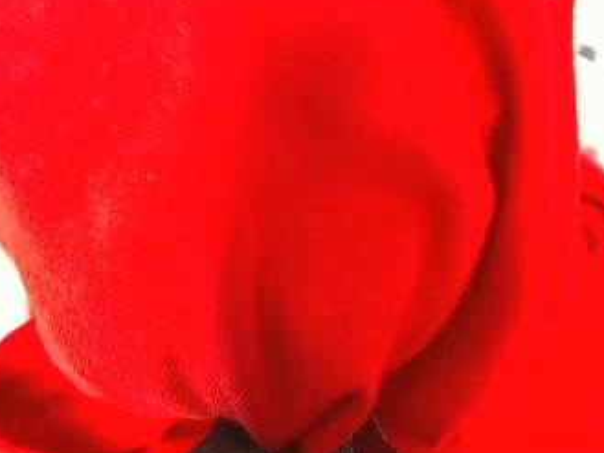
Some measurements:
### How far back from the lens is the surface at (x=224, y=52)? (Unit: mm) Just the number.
98

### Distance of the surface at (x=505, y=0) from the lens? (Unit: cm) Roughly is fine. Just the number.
12

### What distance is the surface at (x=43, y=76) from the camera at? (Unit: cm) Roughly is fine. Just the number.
10

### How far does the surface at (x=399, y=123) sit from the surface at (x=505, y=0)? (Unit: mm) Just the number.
31

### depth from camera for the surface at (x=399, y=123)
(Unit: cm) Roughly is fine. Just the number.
11

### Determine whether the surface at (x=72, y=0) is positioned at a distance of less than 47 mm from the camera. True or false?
False

